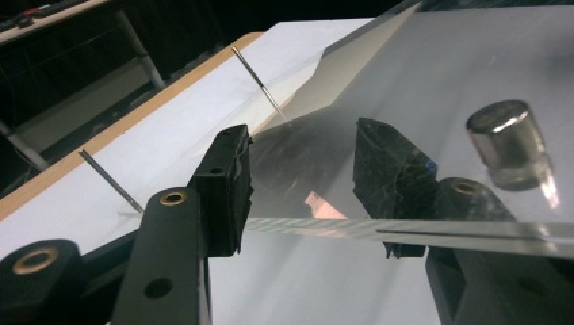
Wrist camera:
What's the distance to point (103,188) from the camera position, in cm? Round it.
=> 33 centimetres.
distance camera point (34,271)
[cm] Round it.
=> 5 centimetres.
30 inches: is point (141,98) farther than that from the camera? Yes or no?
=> Yes.
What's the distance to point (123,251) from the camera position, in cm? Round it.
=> 7 centimetres.
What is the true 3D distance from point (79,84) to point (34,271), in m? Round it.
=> 2.06 metres.
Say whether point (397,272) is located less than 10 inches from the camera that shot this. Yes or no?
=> Yes.
